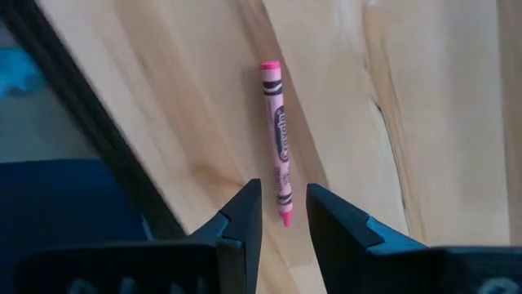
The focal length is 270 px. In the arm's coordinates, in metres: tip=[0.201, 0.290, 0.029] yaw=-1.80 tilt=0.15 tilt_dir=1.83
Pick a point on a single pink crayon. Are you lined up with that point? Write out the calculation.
Single pink crayon: at (277, 131)
Spot straight below the gripper: (295, 153)
Offset right in the image ≈ -0.009 m
Offset up in the image ≈ 0.015 m
Image right, in the arm's axes = (cos(yaw), sin(yaw)) = (cos(-1.80), sin(-1.80)) = (-0.227, -0.974)
Image up, in the arm's axes = (-sin(yaw), cos(yaw)) = (0.974, -0.227)
Move = offset right × image right + offset up × image up = -0.009 × (-0.227, -0.974) + 0.015 × (0.974, -0.227) = (0.017, 0.005) m
Target = tip + move = (0.201, 0.290) + (0.017, 0.005) = (0.218, 0.295) m
Distance to move = √(0.017² + 0.005²) = 0.018 m
Lined up (within 0.02 m)? 0.018 < 0.02, so yes
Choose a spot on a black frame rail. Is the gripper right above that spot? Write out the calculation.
Black frame rail: at (90, 122)
Spot straight below the gripper: (295, 153)
Offset right in the image ≈ -0.112 m
Offset up in the image ≈ 0.015 m
Image right, in the arm's axes = (cos(yaw), sin(yaw)) = (cos(-1.80), sin(-1.80)) = (-0.227, -0.974)
Image up, in the arm's axes = (-sin(yaw), cos(yaw)) = (0.974, -0.227)
Move = offset right × image right + offset up × image up = -0.112 × (-0.227, -0.974) + 0.015 × (0.974, -0.227) = (0.040, 0.106) m
Target = tip + move = (0.201, 0.290) + (0.040, 0.106) = (0.241, 0.396) m
Distance to move = √(0.040² + 0.106²) = 0.113 m
Lined up (within 0.02 m)? 0.113 ≥ 0.02, so no
